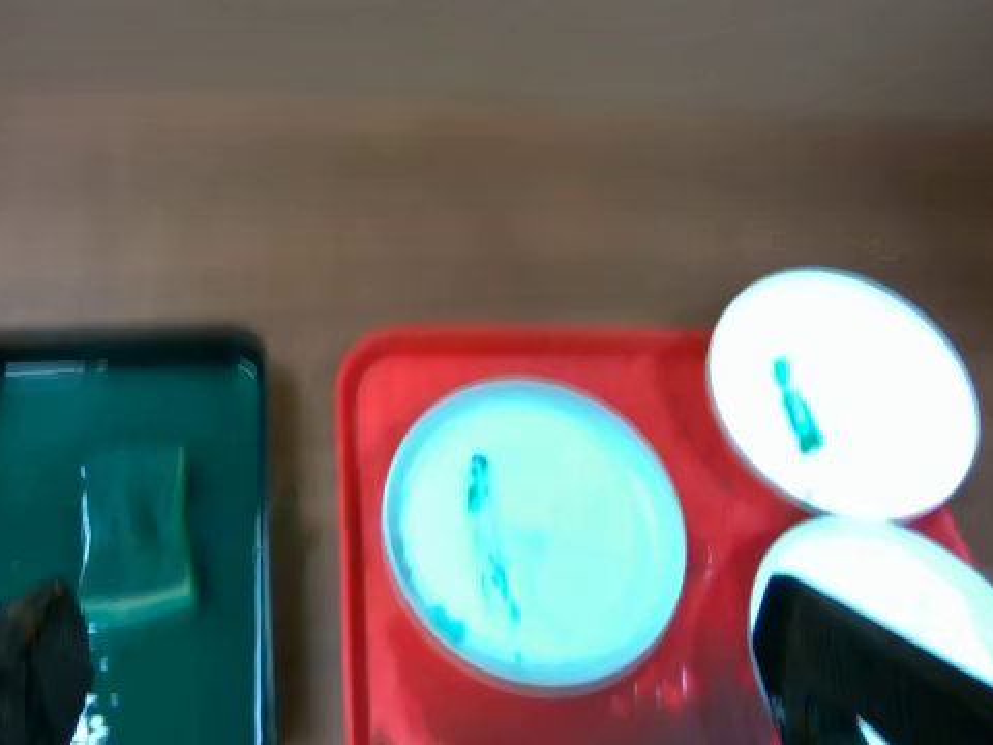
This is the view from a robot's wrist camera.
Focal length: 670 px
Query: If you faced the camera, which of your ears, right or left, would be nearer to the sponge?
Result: Right.
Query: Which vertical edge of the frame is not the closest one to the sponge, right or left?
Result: Right.
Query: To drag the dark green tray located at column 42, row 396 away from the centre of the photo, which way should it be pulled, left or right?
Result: Left.
